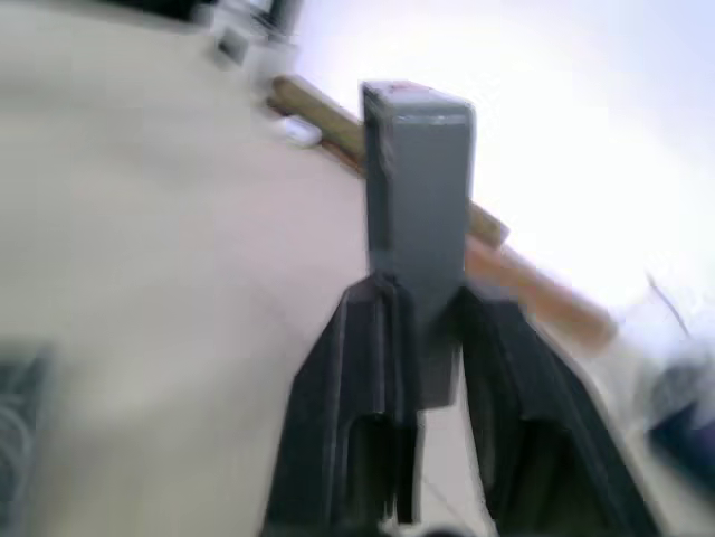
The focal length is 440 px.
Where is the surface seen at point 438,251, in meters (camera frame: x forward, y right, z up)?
(0.087, 0.016, 0.003)

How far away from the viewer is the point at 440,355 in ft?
0.310

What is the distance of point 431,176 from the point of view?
8.3cm

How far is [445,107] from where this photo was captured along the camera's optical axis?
8.0 cm

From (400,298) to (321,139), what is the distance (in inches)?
19.64

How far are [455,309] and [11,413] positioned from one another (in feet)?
0.595

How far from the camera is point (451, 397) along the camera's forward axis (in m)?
0.100

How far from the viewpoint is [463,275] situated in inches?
3.53

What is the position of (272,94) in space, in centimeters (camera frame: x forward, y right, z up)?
(57.8, -11.5, 22.7)

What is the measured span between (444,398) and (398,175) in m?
0.051

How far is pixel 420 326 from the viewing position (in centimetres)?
9.2

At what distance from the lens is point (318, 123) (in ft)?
1.806

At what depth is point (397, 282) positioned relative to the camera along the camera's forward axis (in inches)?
3.50

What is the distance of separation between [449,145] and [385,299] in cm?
3.2

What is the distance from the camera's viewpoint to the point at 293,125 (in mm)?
558

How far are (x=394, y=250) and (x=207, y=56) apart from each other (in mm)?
683

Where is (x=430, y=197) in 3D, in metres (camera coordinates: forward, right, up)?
(0.084, 0.014, 0.013)
